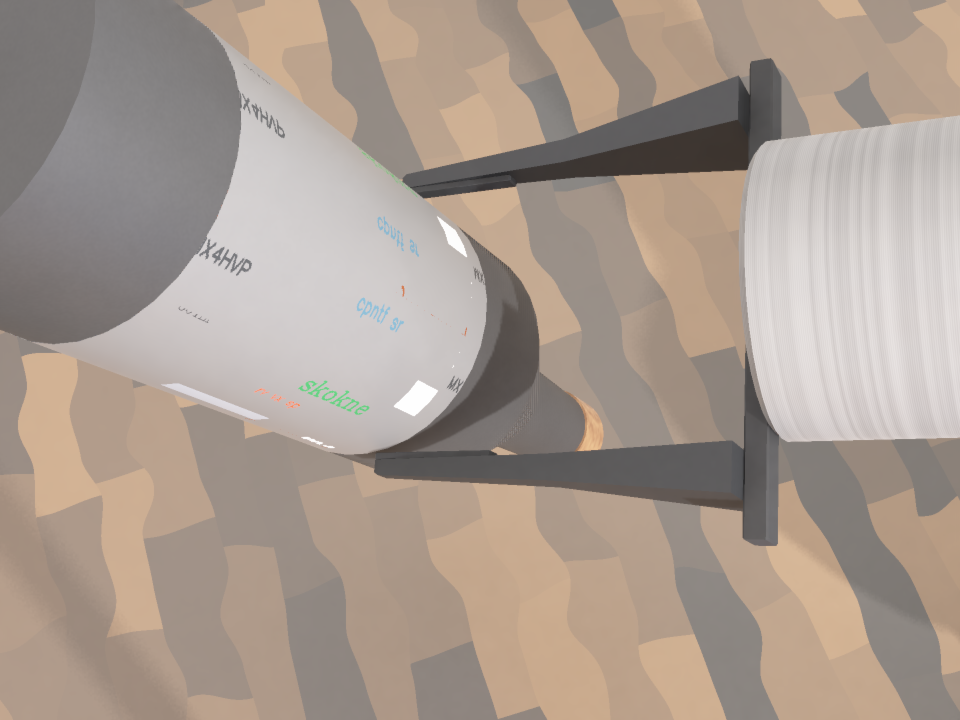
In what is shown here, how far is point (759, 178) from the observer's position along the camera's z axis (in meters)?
0.270

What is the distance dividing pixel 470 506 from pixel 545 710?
10.0 cm

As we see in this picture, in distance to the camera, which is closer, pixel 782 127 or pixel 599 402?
pixel 599 402

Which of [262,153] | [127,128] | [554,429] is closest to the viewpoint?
[127,128]

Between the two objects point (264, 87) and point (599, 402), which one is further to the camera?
point (599, 402)

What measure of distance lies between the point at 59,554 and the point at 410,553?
0.161 m

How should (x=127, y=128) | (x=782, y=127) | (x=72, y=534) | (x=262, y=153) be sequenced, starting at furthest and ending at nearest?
1. (x=782, y=127)
2. (x=72, y=534)
3. (x=262, y=153)
4. (x=127, y=128)

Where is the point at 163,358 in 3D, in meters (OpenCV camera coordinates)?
(-0.066, 0.000, 0.254)

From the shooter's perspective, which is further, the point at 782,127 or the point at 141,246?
the point at 782,127

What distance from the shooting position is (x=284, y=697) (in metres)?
0.523

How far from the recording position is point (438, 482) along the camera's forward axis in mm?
574

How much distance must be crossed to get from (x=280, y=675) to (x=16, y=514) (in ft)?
0.491

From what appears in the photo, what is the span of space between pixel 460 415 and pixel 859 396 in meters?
0.114

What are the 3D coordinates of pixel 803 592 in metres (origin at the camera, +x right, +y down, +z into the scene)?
(0.145, 0.104, 0.546)

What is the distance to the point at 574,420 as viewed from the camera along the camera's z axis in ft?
1.462

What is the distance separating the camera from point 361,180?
0.920ft

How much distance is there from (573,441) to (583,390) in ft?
0.496

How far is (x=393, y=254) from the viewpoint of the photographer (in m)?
0.287

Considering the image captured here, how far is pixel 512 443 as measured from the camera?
1.382 feet

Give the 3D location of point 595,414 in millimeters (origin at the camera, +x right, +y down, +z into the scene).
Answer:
(45, 21, 470)

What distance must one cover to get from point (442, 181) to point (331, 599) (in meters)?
0.260

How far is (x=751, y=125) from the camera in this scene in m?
0.305

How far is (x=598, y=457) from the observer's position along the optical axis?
0.296 metres
